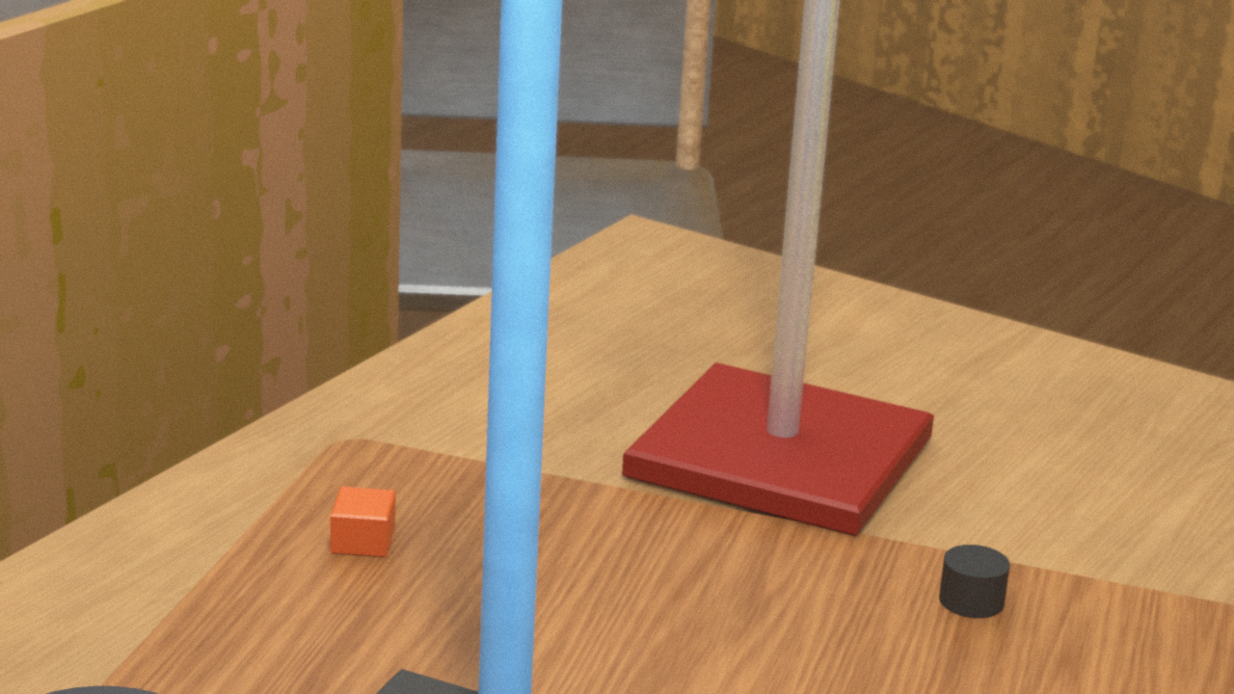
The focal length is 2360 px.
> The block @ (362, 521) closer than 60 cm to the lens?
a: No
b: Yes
a
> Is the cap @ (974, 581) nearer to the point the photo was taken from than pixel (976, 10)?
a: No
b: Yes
b
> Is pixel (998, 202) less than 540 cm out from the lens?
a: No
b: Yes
b
